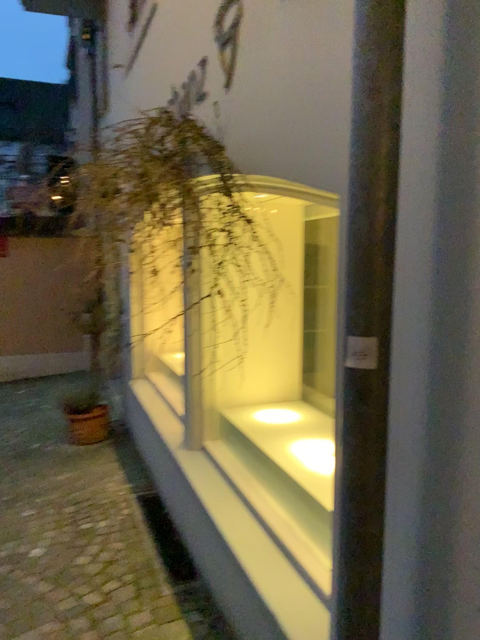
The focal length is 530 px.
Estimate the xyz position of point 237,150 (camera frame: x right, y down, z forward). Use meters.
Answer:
(-0.01, -0.57, 1.86)

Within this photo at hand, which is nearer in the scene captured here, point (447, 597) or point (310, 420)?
point (447, 597)

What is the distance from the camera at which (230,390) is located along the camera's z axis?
278cm

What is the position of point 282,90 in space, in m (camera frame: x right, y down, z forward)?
(0.12, -0.62, 1.48)

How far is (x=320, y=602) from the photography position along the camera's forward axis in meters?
1.46

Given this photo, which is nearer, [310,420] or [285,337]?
[310,420]

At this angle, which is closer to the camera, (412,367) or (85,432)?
(412,367)

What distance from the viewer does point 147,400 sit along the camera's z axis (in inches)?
142

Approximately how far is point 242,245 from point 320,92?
840 mm

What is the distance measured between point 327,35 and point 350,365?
0.79m

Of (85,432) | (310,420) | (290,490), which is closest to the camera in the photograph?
(290,490)

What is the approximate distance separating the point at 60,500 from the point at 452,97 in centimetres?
332

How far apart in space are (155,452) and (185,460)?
61 centimetres

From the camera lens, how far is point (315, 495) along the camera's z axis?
1.81 meters

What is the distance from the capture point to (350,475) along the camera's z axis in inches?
34.4

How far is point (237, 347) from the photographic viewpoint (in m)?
2.71

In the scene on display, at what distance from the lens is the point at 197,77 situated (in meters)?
2.18

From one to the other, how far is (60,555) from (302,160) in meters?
2.36

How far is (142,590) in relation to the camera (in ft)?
7.64

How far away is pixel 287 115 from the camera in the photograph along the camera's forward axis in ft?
4.70

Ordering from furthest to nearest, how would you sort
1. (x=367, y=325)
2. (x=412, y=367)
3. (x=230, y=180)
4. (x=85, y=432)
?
(x=85, y=432)
(x=230, y=180)
(x=412, y=367)
(x=367, y=325)

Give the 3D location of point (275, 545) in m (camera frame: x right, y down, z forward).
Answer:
(0.12, 0.79, 1.81)

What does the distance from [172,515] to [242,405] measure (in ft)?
2.50
